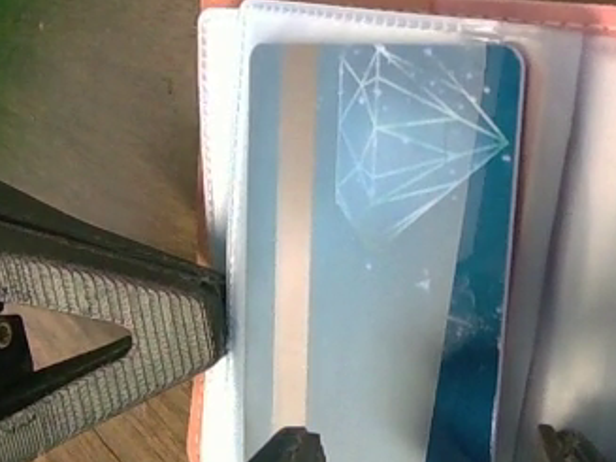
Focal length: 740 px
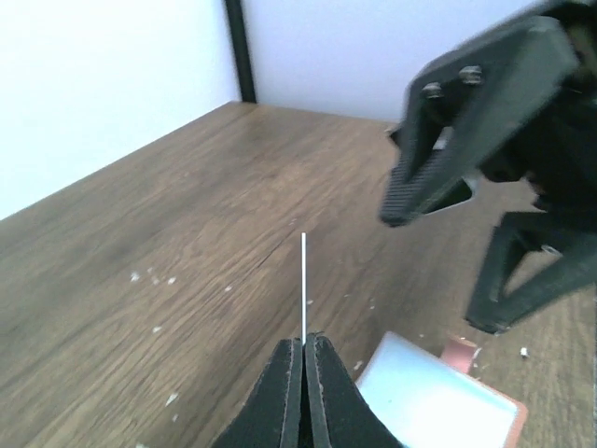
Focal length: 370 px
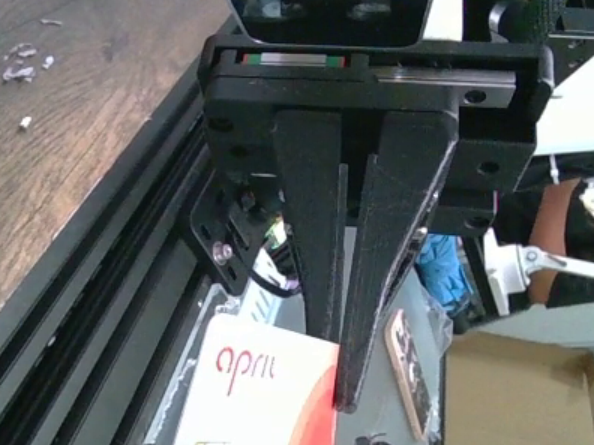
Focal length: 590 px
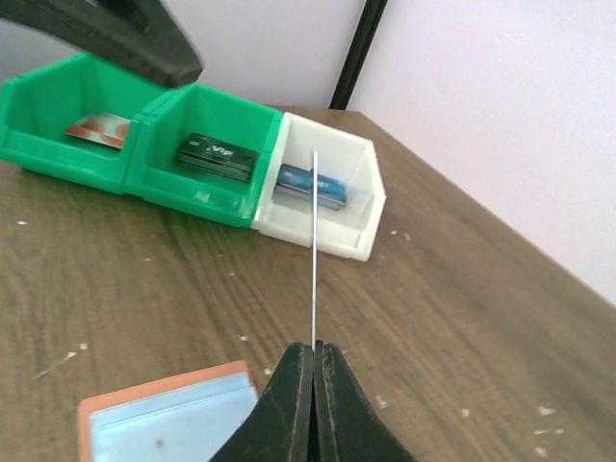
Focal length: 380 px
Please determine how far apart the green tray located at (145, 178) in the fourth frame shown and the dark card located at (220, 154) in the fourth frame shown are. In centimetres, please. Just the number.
13.5
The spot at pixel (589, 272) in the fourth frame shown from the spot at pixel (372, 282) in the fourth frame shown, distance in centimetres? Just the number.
36.4
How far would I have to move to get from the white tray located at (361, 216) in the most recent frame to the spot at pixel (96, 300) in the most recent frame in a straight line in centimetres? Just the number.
26.1
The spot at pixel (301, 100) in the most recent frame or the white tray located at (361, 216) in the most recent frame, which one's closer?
white tray located at (361, 216) in the most recent frame
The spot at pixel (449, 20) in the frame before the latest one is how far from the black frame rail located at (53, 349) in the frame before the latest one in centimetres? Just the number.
20.9
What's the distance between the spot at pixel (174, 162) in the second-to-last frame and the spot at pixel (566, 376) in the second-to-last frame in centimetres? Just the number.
338.1
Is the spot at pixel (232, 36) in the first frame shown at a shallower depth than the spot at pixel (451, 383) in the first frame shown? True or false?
False
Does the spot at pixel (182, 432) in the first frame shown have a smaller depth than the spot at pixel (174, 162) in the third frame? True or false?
True
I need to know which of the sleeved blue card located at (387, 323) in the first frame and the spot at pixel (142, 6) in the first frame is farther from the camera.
spot at pixel (142, 6) in the first frame
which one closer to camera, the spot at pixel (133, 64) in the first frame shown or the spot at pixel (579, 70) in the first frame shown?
spot at pixel (579, 70) in the first frame shown
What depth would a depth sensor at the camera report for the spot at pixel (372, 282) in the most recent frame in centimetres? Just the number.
39.3
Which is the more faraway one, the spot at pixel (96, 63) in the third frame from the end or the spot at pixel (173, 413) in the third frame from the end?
spot at pixel (96, 63) in the third frame from the end
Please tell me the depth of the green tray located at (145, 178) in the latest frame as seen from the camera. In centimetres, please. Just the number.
34.1
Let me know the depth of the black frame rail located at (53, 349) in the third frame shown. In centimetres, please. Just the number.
25.7
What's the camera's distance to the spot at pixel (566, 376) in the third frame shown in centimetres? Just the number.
325.2
